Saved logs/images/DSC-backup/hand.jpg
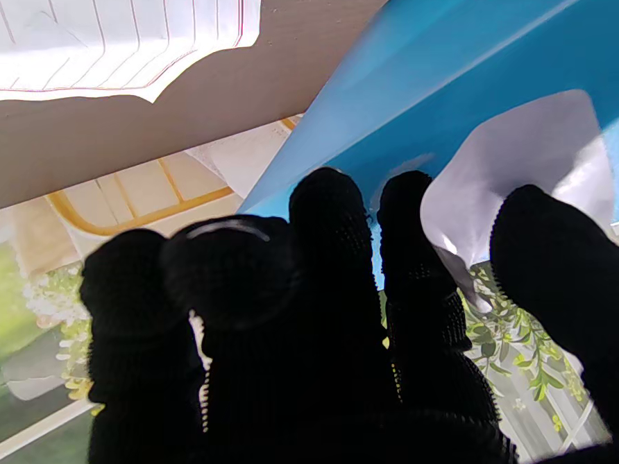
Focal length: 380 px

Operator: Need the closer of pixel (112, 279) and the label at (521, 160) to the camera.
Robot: Going with pixel (112, 279).
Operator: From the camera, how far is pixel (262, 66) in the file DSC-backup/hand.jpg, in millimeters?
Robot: I'd say 357 millimeters.
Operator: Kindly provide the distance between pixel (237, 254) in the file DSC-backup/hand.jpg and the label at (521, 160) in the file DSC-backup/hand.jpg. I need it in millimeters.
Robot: Roughly 76 millimeters in a straight line.
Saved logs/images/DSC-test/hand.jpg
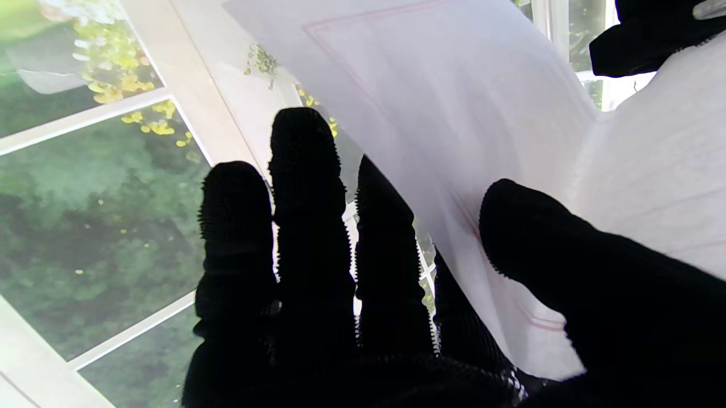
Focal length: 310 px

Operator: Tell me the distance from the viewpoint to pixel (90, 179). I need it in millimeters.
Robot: It's 296 millimeters away.
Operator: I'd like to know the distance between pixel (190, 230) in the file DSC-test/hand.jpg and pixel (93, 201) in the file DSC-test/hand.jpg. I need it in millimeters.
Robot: Around 90 millimeters.
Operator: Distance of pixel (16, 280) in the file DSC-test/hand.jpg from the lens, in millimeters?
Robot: Depth: 280 millimeters.
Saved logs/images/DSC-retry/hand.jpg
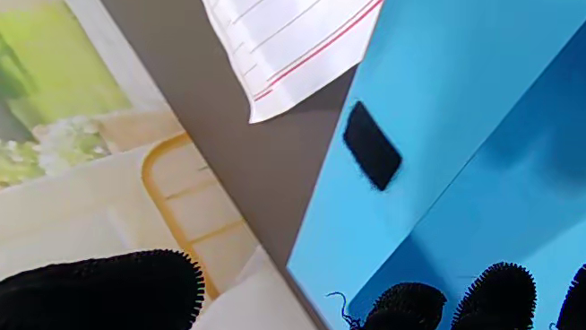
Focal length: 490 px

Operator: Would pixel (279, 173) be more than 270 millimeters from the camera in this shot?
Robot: yes
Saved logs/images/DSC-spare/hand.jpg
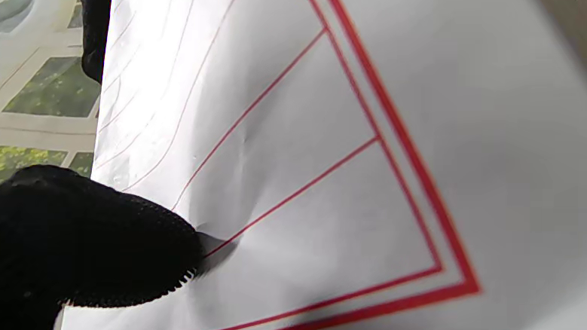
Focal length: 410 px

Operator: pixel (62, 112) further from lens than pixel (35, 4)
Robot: no
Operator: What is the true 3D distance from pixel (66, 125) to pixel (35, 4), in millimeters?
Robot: roughly 498 millimeters
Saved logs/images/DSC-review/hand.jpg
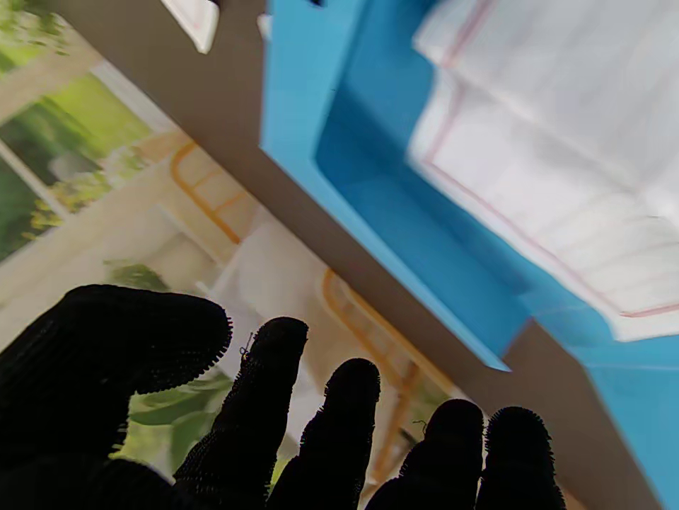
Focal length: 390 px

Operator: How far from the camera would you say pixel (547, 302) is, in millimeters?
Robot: The camera is 287 millimeters from pixel (547, 302).
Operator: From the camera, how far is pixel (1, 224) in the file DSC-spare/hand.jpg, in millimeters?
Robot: That's 57 millimeters.
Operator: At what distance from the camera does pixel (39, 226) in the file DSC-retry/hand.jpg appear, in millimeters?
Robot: 462 millimeters.
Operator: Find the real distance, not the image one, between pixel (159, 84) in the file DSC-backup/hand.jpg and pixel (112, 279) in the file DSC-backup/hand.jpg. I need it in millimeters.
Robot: About 259 millimeters.
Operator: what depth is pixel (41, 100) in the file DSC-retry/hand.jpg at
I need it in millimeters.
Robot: It's about 523 millimeters away.
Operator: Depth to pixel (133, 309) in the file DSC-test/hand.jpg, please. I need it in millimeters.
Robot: Looks like 330 millimeters.
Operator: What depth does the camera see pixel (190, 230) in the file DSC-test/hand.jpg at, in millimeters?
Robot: Approximately 349 millimeters.
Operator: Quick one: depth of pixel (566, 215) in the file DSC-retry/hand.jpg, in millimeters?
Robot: 172 millimeters, roughly.
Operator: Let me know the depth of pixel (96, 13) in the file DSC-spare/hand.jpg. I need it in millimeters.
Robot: 196 millimeters.
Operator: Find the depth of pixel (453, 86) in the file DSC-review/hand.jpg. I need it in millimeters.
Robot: 212 millimeters or so.
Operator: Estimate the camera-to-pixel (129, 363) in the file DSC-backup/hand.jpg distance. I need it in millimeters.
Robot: The camera is 83 millimeters from pixel (129, 363) in the file DSC-backup/hand.jpg.
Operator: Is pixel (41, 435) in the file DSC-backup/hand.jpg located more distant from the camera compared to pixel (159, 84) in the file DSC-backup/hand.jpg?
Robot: yes
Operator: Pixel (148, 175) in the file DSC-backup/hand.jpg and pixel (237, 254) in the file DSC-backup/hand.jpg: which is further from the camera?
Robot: Pixel (148, 175) in the file DSC-backup/hand.jpg is further away.
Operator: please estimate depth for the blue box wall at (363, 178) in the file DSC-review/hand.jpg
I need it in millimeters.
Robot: 280 millimeters from the camera.
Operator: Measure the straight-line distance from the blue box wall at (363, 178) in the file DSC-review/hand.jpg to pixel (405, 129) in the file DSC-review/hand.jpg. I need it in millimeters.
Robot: It's about 42 millimeters.
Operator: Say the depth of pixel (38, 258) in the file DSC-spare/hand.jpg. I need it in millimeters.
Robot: The camera is 59 millimeters from pixel (38, 258) in the file DSC-spare/hand.jpg.
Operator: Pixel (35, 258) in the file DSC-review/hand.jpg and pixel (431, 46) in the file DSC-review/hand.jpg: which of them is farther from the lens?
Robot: Pixel (35, 258) in the file DSC-review/hand.jpg is farther.
